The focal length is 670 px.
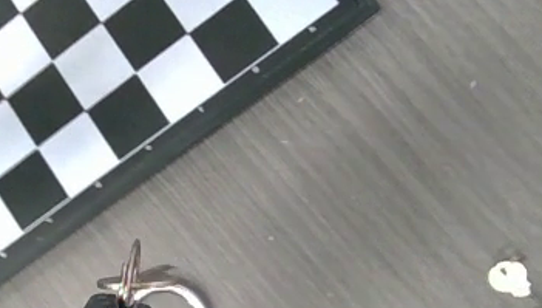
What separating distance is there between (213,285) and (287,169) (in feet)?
0.255

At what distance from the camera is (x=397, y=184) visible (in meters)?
0.381

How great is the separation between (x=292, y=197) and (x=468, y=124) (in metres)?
0.098

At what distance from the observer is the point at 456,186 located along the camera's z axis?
379mm

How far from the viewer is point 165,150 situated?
36.8 cm

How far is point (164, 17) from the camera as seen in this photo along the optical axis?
14.76 inches

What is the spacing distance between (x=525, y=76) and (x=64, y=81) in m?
0.246

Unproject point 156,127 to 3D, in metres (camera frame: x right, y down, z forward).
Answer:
(-0.064, -0.015, 0.369)

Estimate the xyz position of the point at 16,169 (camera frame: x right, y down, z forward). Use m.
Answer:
(-0.148, 0.008, 0.371)

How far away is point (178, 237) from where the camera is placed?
0.383 metres

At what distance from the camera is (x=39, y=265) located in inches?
15.17

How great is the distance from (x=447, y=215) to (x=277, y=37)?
130 mm

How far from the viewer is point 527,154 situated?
1.246ft

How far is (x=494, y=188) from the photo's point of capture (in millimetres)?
379

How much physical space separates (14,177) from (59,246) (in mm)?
50

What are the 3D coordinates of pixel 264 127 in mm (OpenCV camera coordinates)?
(-5, -14, 387)

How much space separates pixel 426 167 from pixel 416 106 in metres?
0.034

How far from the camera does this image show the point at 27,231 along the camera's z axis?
367 millimetres
